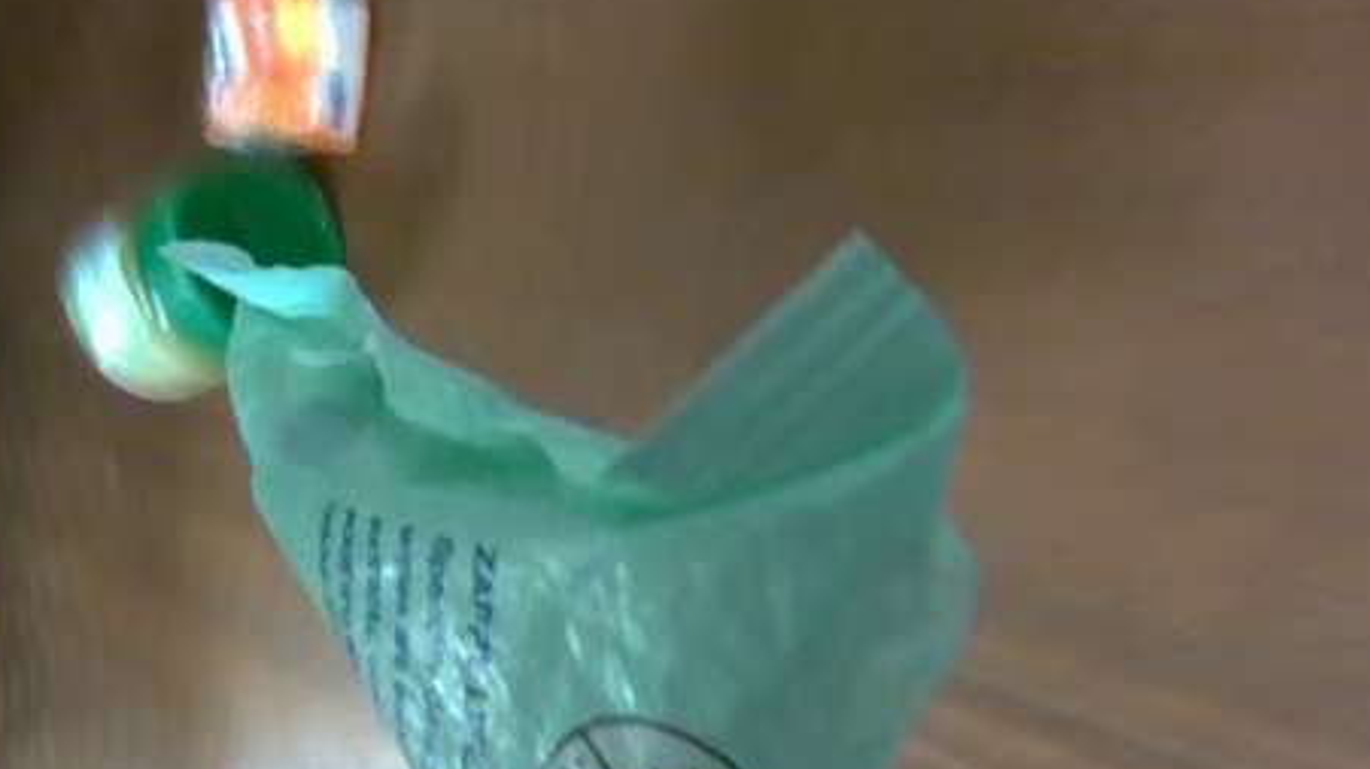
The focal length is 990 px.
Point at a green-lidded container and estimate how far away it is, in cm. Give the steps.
Position in the image: (147, 311)
Edge pixels: (87, 344), (329, 206)
Size in the image = sqrt((329 - 87)^2 + (344 - 206)^2) = 279 px
Real size: about 10.0 cm
Depth = focal length * real size / size in the image = 990 * 10.0 / 279 = 35.5 cm
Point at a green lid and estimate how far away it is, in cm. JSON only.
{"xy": [250, 205], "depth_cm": 34.4}
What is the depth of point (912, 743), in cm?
22.9
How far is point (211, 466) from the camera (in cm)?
42.1
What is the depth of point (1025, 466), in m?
0.21
